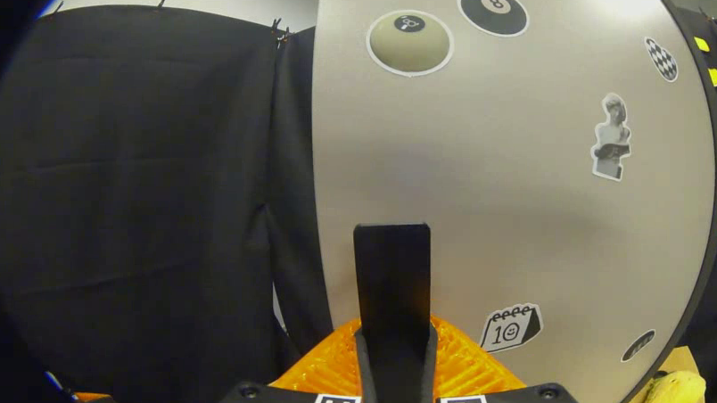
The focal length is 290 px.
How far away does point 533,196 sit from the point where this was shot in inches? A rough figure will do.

Approx. 5in.

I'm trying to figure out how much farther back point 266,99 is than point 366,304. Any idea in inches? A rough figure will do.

Approx. 11in.

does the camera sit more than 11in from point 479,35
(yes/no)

No.

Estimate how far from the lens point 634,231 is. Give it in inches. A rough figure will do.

Approx. 5in.

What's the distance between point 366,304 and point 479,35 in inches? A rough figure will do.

Approx. 7in.

